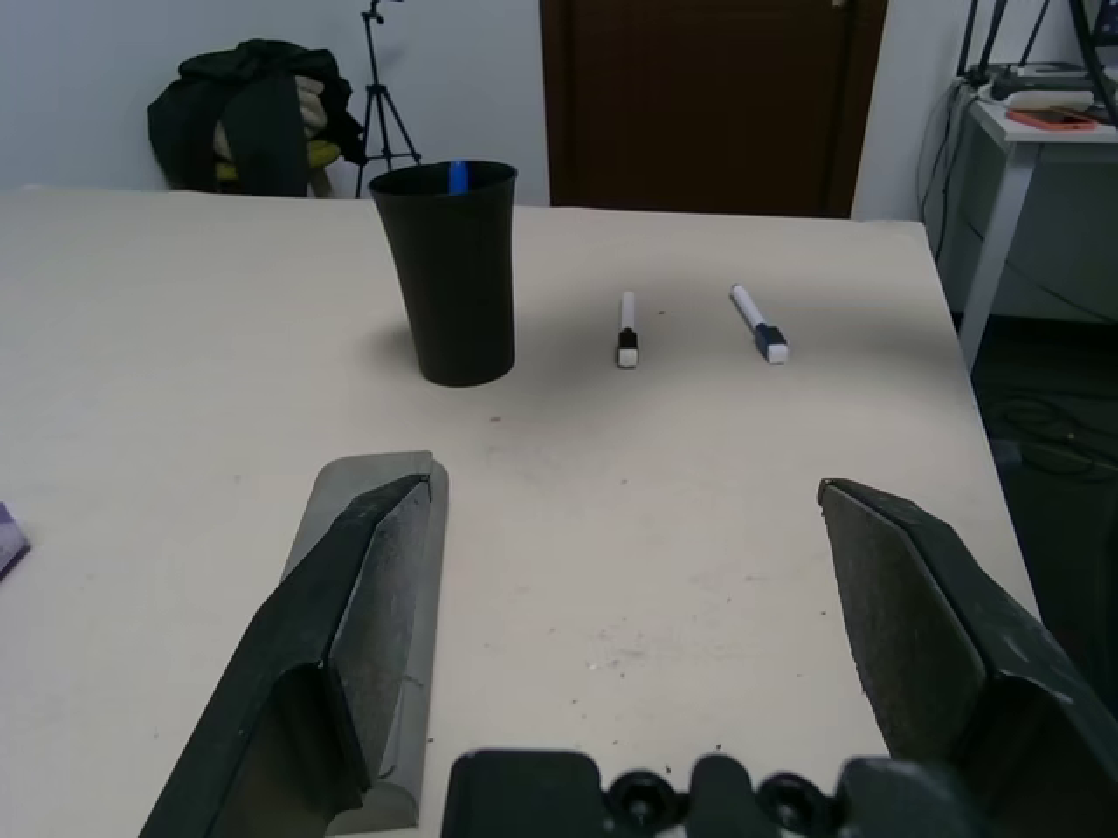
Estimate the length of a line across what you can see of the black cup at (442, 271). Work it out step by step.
Real span ~ 13.3 cm
Endpoints: (442, 164), (442, 384)
Apparent span = 384 - 164 = 220 px
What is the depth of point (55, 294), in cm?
59.4
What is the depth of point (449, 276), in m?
0.372
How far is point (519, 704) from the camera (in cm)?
22.8
